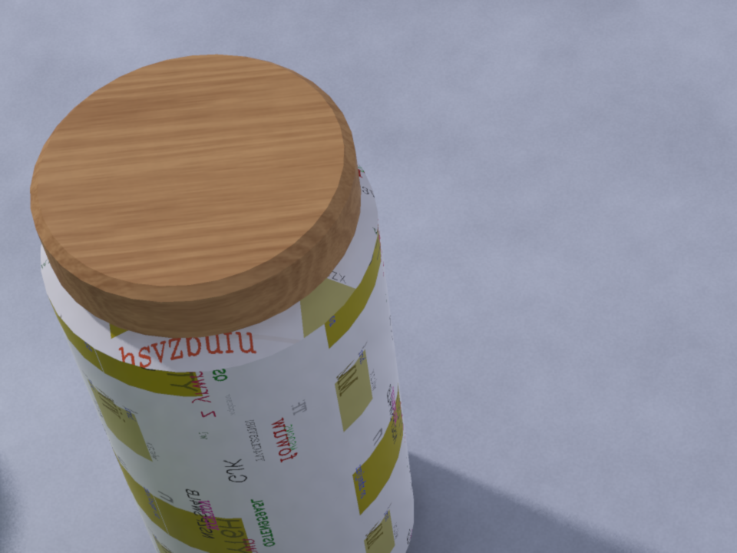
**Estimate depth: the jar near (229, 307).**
Maybe 26.6 cm.

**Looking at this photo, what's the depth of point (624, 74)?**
Roughly 48.1 cm from the viewpoint.

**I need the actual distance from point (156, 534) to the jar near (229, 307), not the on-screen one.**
approx 10.1 cm

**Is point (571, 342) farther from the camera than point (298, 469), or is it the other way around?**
Point (571, 342) lies farther out.

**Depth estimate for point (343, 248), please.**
27.8 cm from the camera.

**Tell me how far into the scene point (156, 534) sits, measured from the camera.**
34.8 cm or so.

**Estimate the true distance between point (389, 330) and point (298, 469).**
Close to 3.5 cm.

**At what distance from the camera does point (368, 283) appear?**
I'd say 29.0 cm.

